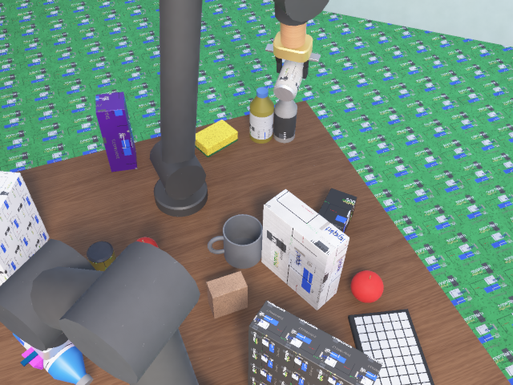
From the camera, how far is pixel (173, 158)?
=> approximately 3.9 feet
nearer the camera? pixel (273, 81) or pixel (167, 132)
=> pixel (167, 132)
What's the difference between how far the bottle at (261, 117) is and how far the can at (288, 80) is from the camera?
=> approximately 0.8 feet
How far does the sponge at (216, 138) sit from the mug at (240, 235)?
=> approximately 1.1 feet
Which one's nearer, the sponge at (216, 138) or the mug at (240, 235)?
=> the mug
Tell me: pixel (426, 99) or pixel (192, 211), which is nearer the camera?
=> pixel (192, 211)
